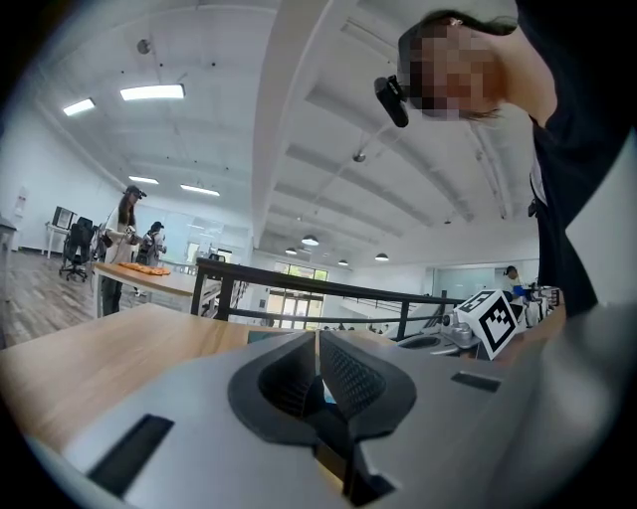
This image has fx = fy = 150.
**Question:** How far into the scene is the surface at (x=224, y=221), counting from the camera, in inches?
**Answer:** Approximately 185.6 in.

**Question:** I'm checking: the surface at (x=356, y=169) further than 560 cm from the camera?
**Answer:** No

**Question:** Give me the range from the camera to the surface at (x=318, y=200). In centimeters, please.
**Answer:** Approximately 471.1 cm.

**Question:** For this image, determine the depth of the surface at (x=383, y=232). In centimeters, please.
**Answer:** The depth is 597.2 cm.

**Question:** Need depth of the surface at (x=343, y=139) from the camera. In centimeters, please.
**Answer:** 252.2 cm.

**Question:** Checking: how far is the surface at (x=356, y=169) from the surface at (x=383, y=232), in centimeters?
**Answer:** Roughly 341.3 cm.

